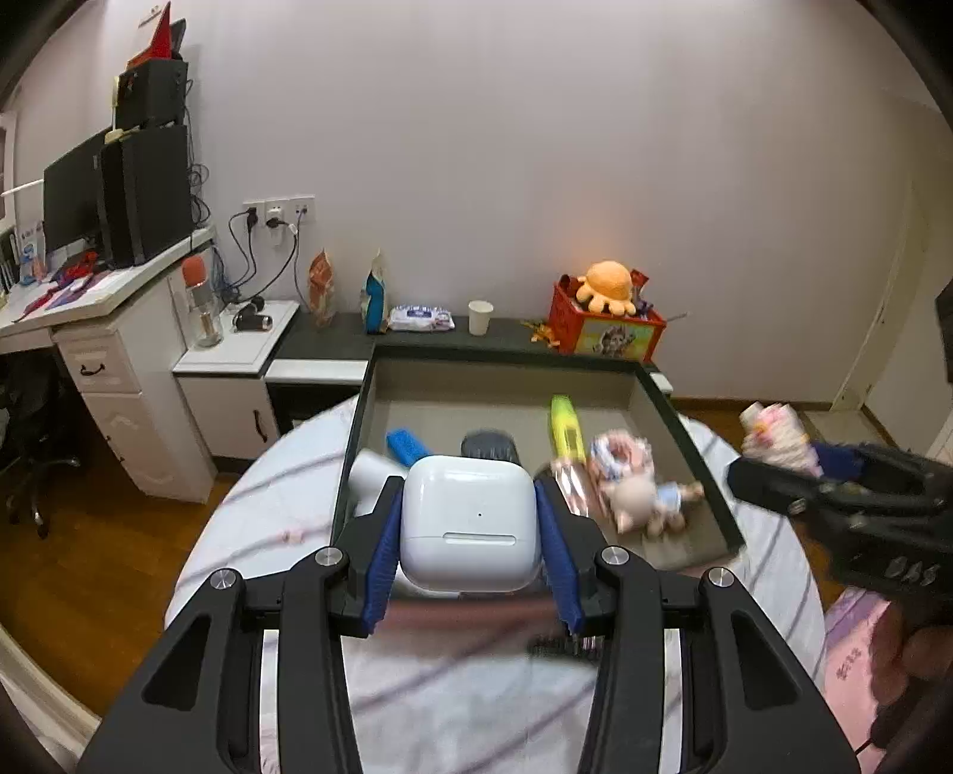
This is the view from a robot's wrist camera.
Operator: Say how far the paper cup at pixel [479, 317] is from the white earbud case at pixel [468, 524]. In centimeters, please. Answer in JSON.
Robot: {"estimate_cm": 101.2}
